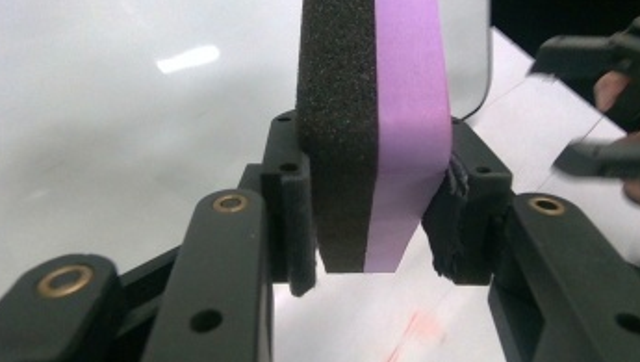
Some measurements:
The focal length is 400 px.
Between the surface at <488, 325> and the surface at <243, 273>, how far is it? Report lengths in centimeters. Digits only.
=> 25.1
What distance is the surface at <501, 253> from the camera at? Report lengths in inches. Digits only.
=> 3.3
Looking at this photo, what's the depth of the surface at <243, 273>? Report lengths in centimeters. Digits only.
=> 6.1
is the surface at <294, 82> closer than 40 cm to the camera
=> yep
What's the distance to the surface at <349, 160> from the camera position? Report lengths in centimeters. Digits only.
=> 8.7
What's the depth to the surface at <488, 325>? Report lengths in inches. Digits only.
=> 10.3
